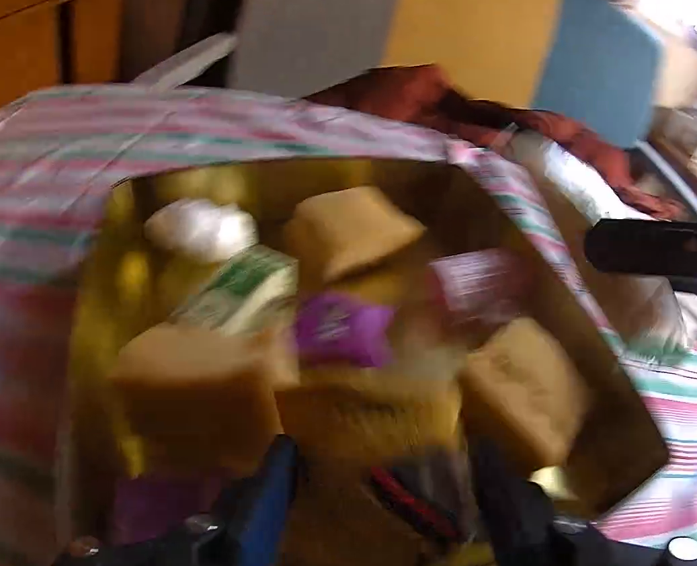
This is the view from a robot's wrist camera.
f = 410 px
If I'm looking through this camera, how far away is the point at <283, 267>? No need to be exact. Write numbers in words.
Nine inches.
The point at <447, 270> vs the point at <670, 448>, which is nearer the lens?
The point at <670, 448>.
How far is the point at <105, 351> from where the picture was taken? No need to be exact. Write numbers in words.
Eight inches.
